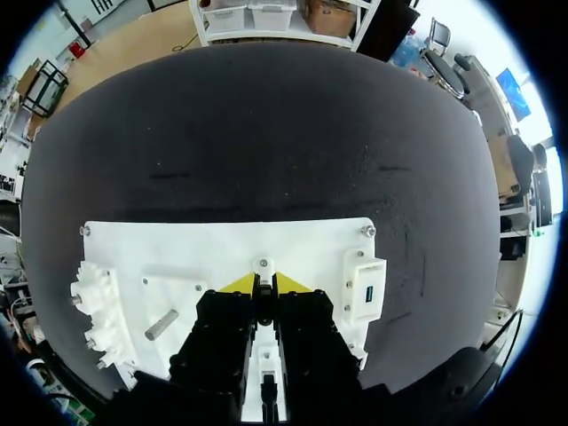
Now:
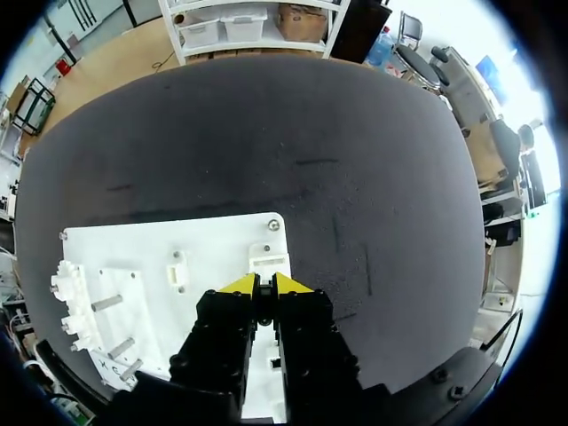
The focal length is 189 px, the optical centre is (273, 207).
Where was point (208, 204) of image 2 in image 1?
[297, 204]
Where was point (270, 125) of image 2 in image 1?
[354, 124]
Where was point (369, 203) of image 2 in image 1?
[431, 212]
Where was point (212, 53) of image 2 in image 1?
[237, 39]
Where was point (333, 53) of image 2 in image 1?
[359, 50]
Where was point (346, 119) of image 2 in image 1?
[414, 129]
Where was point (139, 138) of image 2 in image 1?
[196, 114]
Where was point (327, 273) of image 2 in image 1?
[398, 277]
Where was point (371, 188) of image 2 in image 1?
[432, 198]
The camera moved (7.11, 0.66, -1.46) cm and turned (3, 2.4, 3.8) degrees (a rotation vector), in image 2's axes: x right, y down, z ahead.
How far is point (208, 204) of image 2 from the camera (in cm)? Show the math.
In image 1: (297, 204)
Lens distortion: small
With the camera's turn undone = (297, 204) rotated by (-3, -2.4, -3.8) degrees = (289, 213)
Parallax in x = 289 - 208 = 81 px
Pixels from centre = 289 - 273 = 16 px
Depth = (focal length * move right - pixels from centre * move ahead) / parallax = (189 * 7.11 - 16 * (-1.46)) / 81 = (1343.79 - (-23.36)) / 81 = 1367.15 / 81 = 16.9 cm
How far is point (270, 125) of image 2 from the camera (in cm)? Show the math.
In image 1: (354, 124)
Lens distortion: too large to triangulate
Depth by eye: about 18.2 cm
